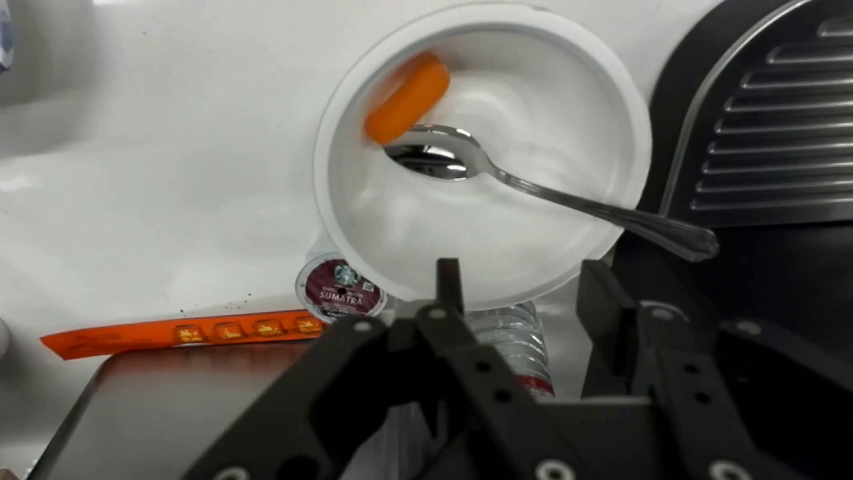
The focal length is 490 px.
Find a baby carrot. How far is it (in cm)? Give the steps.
Pixel: (408, 99)
Opposite edges: (374, 140), (442, 63)
Span in the image = √((442 − 374)² + (140 − 63)²) = 103 px
Physical span ≈ 5.1 cm
Distance from the camera = focal length × physical span ÷ span in the image = 490 × 5.1 ÷ 103 = 24.3 cm
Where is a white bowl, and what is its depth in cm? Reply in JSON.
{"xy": [413, 233], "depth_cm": 29.1}
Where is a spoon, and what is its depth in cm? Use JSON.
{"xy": [566, 198], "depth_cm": 26.2}
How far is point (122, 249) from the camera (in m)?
0.304
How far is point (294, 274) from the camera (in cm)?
32.4
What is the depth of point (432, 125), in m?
0.260
